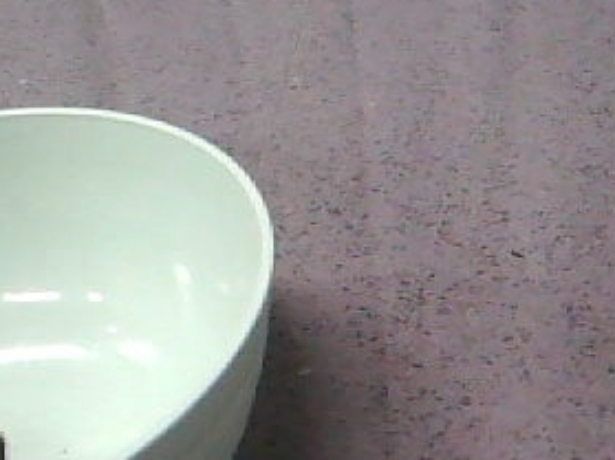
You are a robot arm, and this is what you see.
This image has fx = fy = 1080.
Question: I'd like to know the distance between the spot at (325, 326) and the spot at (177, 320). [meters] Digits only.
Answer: 0.066

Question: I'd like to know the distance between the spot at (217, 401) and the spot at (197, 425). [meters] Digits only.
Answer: 0.009

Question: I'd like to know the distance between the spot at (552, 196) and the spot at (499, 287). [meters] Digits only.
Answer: 0.069

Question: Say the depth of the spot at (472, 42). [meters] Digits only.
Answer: 0.617

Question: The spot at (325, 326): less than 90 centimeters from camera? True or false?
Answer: true

